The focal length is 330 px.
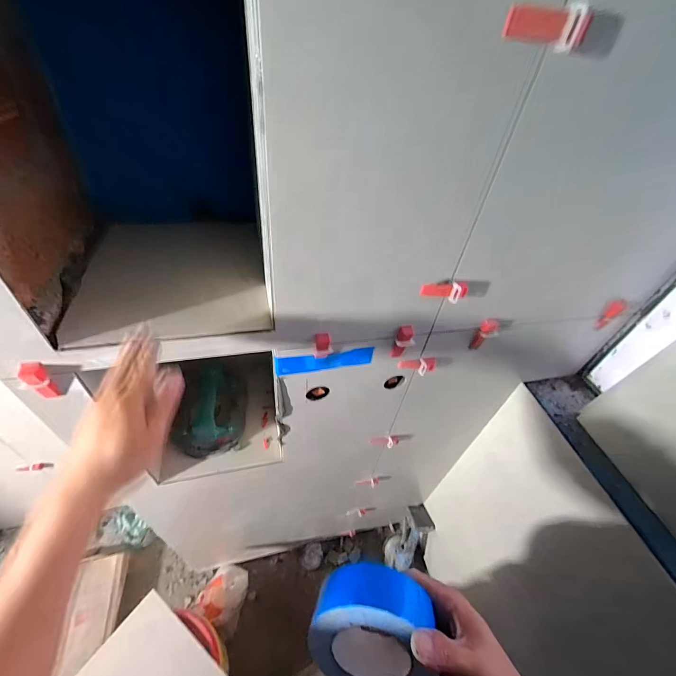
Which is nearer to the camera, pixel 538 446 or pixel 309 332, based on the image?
pixel 309 332

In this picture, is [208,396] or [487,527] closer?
[208,396]

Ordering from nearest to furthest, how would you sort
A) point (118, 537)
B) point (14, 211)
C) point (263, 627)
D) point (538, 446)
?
point (14, 211) → point (538, 446) → point (263, 627) → point (118, 537)

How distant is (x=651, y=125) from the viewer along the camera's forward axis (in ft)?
2.593

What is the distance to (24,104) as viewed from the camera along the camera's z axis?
41.2 cm

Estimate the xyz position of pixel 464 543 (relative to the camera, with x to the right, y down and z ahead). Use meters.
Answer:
(0.404, 0.653, 1.043)

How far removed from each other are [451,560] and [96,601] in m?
1.245

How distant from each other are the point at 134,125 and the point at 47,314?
1.114 ft

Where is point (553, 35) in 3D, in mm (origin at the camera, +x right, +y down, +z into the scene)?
(183, -256, 277)

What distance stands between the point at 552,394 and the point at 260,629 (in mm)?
1244

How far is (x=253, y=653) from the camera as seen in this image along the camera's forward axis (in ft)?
3.704

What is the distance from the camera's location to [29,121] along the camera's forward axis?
0.418 meters

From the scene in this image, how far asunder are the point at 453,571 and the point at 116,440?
4.008ft

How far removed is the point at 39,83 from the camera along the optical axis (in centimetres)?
43.4

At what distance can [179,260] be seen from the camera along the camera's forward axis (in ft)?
1.846

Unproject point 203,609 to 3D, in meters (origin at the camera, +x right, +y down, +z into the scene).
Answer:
(-0.475, 0.955, 1.152)

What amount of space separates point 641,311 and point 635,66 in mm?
765

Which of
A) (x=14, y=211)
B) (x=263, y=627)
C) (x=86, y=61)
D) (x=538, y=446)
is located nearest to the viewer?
(x=14, y=211)

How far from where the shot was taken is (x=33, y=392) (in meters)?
0.419

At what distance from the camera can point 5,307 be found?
34.8cm

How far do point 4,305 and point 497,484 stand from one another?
41.40 inches

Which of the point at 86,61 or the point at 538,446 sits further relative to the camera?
the point at 538,446

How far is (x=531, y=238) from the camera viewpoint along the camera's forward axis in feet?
3.066
